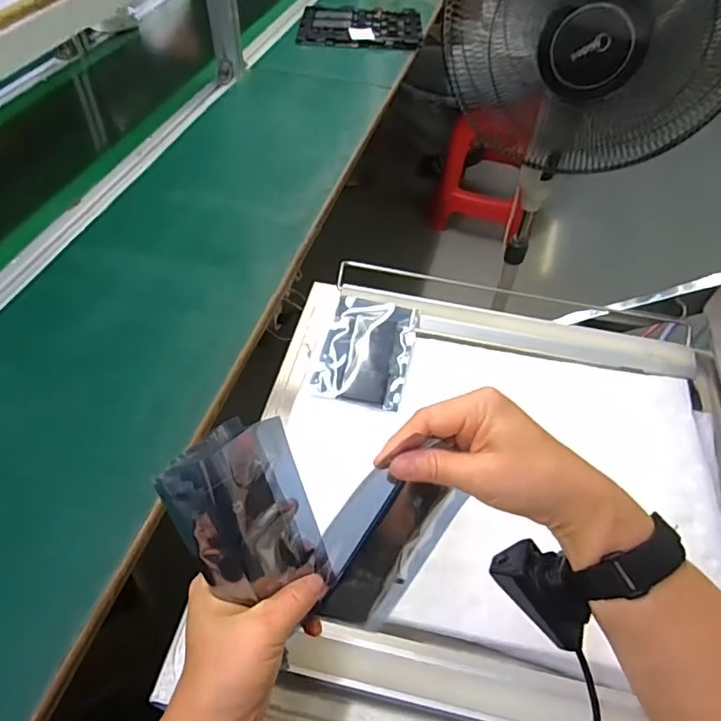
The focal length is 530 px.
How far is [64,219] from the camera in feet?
2.35

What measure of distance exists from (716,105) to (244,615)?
3.009 feet

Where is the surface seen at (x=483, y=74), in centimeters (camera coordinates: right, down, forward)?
(34.5, -80.5, 158.4)

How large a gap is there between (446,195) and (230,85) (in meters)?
1.01

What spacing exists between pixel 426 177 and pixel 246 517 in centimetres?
184.7

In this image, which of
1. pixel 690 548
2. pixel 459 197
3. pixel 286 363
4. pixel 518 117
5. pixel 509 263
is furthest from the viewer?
pixel 459 197

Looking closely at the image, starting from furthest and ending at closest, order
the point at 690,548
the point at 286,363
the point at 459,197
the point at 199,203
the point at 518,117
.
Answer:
the point at 459,197 → the point at 518,117 → the point at 199,203 → the point at 286,363 → the point at 690,548

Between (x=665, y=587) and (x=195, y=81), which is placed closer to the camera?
(x=665, y=587)

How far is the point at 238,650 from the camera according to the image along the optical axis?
280 mm

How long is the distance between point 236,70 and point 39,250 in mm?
565

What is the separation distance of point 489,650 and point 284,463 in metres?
0.24

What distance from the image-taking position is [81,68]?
3.582 ft

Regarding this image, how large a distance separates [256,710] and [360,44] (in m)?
1.22

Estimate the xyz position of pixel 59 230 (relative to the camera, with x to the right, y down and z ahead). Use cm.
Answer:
(-40.5, -17.0, 70.1)

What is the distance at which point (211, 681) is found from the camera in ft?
0.89

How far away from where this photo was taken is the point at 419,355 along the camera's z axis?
0.58m

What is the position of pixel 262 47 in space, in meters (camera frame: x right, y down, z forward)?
(-0.202, -0.629, 1.113)

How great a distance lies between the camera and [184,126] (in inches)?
35.74

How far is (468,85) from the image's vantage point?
62.91 inches

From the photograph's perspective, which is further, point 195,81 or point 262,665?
point 195,81

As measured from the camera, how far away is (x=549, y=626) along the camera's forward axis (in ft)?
1.09

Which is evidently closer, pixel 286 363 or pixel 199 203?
pixel 286 363

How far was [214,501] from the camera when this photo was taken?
0.29 m
